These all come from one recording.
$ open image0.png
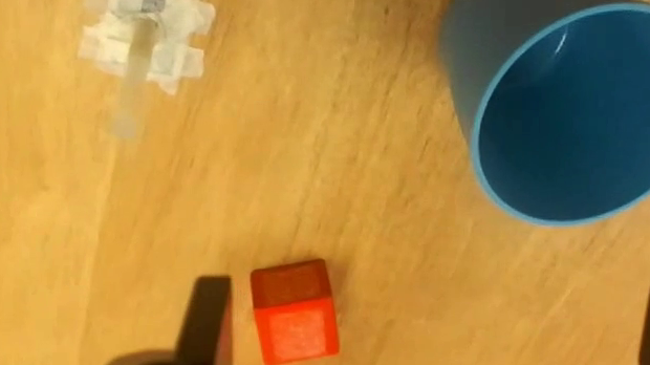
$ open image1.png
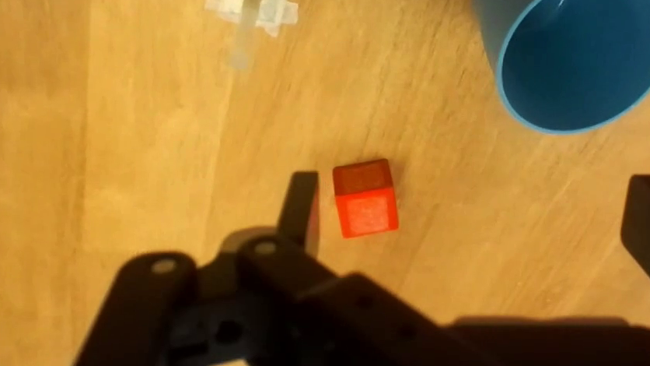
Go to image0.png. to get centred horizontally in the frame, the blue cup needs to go left.
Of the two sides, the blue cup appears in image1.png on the right.
